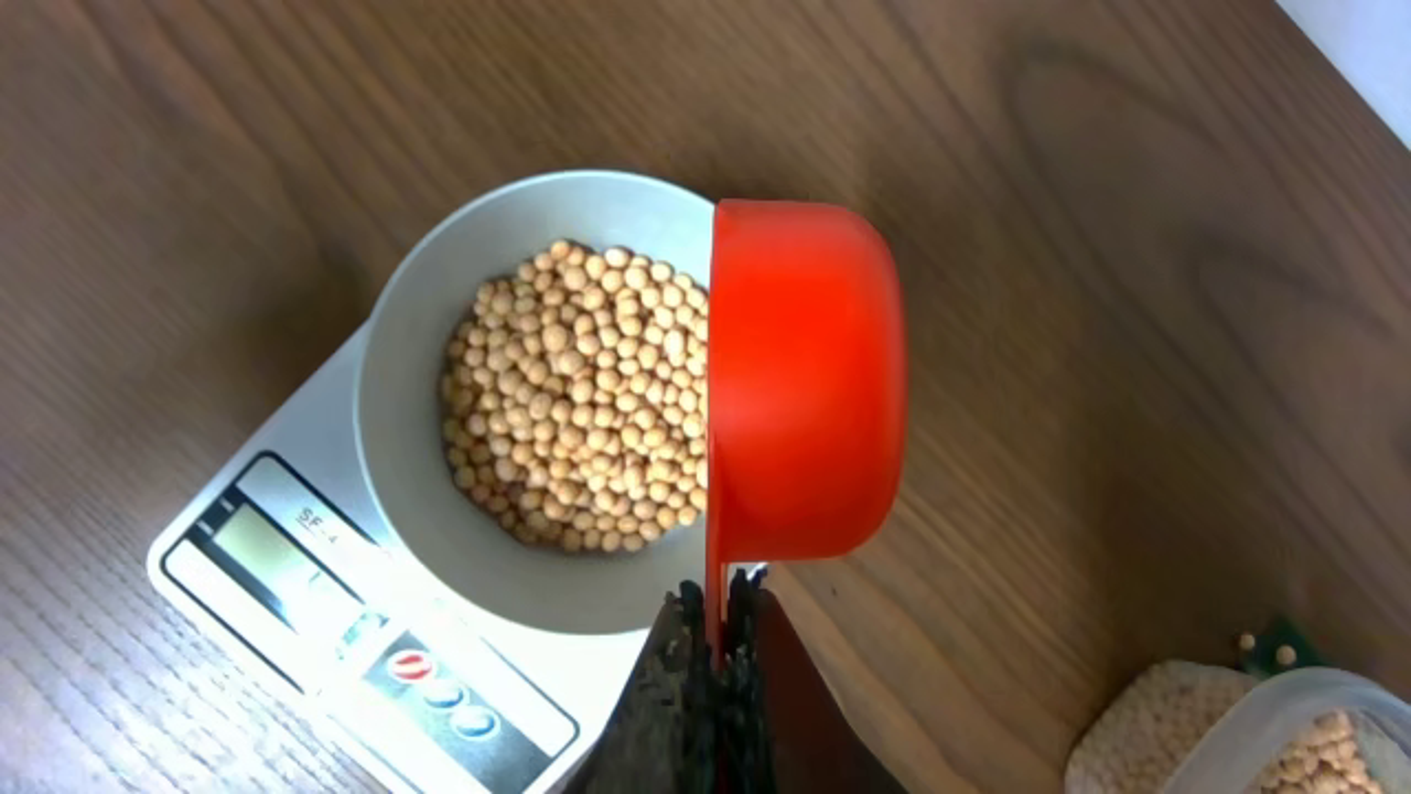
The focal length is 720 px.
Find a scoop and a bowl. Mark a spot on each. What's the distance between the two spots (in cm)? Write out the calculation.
Scoop: at (805, 376), depth ≈ 9.0 cm
Bowl: at (585, 594), depth ≈ 19.8 cm
Gap across the image ≈ 7.3 cm
Depth gap = 19.8 - 9.0 = 10.8 cm
Straight-line distance = sqrt(gap across the image^2 + depth gap^2) = sqrt(7.3^2 + 10.8^2) = 13.0 cm
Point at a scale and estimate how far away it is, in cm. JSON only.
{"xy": [464, 698], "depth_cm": 24.0}
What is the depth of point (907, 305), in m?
0.28
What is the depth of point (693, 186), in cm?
26.9
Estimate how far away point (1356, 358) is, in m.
0.31
